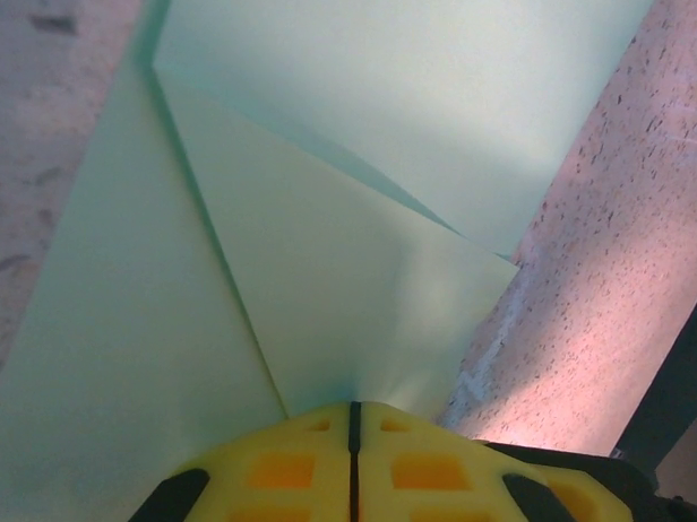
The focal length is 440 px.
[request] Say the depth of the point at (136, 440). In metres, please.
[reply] 0.061 metres.
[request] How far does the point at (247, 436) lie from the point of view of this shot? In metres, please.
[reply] 0.074 metres.
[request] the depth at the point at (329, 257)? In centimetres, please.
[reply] 7.1 centimetres.
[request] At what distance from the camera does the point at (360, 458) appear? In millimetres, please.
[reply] 67 millimetres.
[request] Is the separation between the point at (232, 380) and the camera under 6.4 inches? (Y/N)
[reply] Y.
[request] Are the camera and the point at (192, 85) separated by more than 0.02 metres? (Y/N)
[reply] Y.
